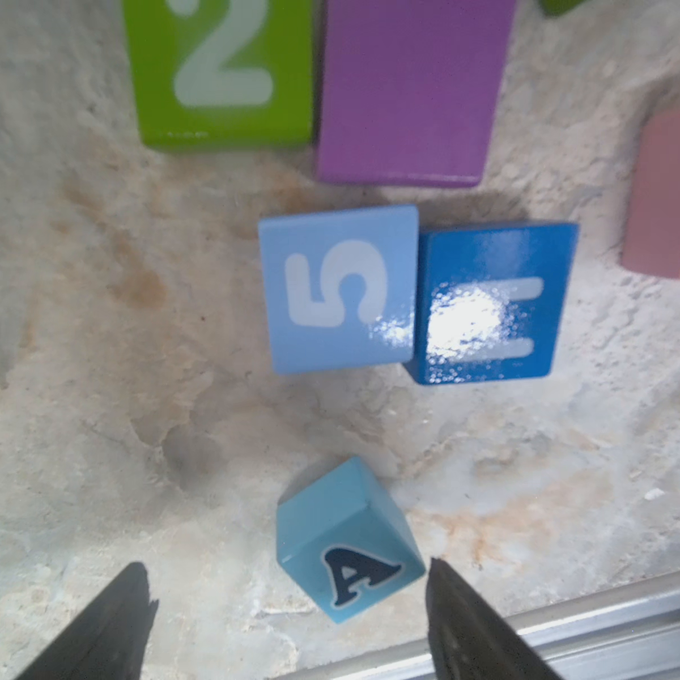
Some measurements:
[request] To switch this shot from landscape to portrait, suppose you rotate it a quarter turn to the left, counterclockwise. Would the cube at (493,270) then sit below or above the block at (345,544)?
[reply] Above
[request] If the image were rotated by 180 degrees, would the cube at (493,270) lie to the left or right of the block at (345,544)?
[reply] Left
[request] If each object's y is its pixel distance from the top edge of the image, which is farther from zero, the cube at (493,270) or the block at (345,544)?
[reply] The block
